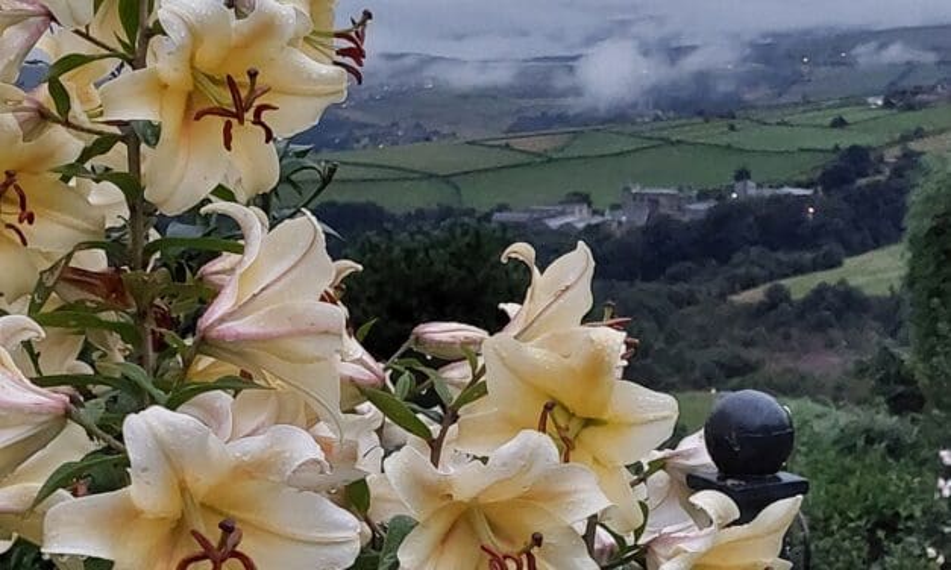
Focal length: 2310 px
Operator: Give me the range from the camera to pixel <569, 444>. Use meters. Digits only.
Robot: 1.924
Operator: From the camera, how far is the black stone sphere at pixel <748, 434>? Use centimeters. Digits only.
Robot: 240.2
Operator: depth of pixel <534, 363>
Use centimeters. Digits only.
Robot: 188.9
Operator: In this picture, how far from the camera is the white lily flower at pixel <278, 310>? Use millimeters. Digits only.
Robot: 1830
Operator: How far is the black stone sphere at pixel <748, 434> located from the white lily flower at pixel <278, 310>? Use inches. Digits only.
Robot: 28.9
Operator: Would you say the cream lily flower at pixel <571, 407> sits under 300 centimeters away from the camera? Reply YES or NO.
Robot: YES
